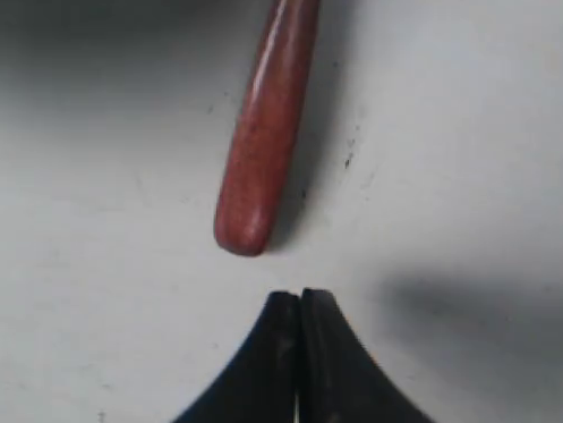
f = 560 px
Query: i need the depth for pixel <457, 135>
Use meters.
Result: It's 0.138m away.
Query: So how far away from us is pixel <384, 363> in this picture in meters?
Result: Depth: 0.162m.
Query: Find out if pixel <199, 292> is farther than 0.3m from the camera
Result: No.
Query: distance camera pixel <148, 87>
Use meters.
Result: 0.135m from the camera.
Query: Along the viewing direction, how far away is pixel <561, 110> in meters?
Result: About 0.135m.
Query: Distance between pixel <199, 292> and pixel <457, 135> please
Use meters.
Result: Looks like 0.080m.
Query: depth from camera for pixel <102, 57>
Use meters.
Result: About 0.133m.
